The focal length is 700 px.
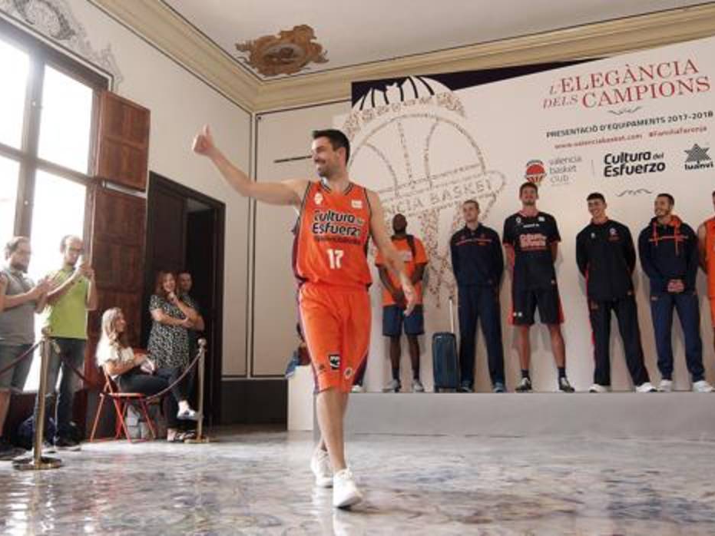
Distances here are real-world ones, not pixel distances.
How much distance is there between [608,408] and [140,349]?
4001mm

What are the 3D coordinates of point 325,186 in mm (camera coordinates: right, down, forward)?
(-126, -319, 2770)

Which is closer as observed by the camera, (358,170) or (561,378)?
(561,378)

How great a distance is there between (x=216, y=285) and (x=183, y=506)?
5583 mm

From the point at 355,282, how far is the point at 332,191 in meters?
0.39

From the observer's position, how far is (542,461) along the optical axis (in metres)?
3.53

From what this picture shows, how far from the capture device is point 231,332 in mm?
7977

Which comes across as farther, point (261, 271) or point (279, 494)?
point (261, 271)

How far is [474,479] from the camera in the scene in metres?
2.93

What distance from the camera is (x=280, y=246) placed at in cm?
828

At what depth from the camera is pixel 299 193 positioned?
278 cm

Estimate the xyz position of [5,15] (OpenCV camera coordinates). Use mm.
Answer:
(-2611, -1876, 5344)

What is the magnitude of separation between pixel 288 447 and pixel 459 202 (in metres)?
3.23

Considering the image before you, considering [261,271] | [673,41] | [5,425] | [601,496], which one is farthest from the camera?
[261,271]

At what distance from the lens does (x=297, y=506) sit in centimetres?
233

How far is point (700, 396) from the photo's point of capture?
4.76 metres

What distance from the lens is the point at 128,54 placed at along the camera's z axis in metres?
6.65

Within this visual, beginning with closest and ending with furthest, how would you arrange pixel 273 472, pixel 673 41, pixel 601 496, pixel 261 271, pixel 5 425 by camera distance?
1. pixel 601 496
2. pixel 273 472
3. pixel 5 425
4. pixel 673 41
5. pixel 261 271

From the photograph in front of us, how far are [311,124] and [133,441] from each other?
14.4ft

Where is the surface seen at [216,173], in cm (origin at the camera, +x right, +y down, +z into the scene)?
(-156, -104, 787)

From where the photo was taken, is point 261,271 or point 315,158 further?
point 261,271

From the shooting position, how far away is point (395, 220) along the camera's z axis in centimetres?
661

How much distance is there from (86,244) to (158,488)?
3.67 metres
